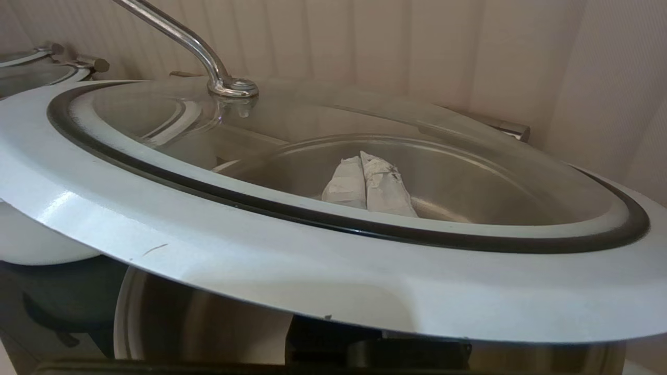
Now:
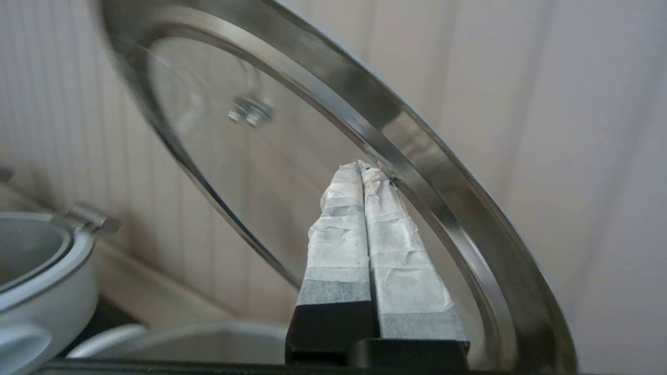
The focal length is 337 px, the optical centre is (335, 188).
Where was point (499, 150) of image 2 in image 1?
out of view
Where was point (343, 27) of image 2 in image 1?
out of view
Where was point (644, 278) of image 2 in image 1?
out of view
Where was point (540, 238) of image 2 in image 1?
out of view
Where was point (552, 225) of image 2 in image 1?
out of view
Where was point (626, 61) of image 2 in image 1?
out of view
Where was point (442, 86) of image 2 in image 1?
out of view
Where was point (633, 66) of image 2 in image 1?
out of view
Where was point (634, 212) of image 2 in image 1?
out of view
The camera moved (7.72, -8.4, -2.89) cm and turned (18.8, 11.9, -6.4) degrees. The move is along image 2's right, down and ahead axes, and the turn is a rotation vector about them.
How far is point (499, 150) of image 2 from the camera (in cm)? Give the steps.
In image 1: out of view, so can't triangulate
Depth ≈ 30.5 cm
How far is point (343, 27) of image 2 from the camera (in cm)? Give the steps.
In image 1: out of view, so can't triangulate
Depth ≈ 35.0 cm
